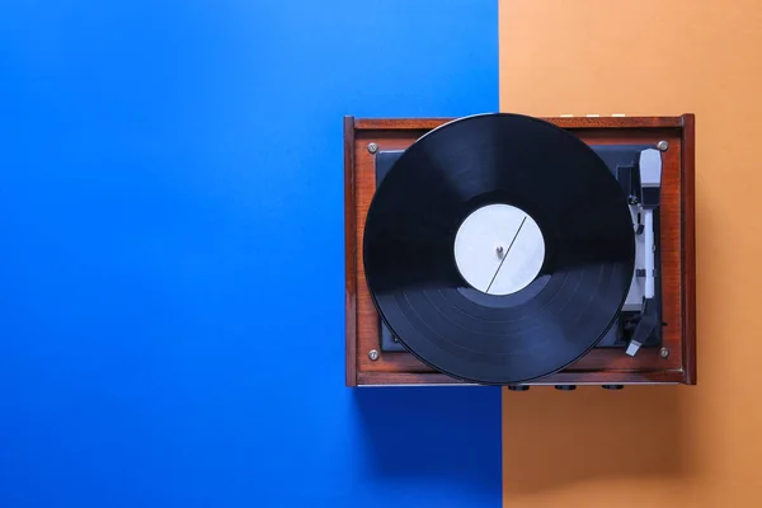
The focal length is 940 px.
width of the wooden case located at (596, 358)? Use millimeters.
roughly 401 mm
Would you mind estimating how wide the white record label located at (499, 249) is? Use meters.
Maybe 0.100 m.
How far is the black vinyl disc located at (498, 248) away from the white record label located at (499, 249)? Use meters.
Just about 0.002 m.
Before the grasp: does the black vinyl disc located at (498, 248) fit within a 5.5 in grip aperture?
No
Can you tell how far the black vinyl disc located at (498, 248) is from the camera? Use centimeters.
104.3 cm from the camera.
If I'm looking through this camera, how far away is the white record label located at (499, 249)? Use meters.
Looks like 1.044 m.
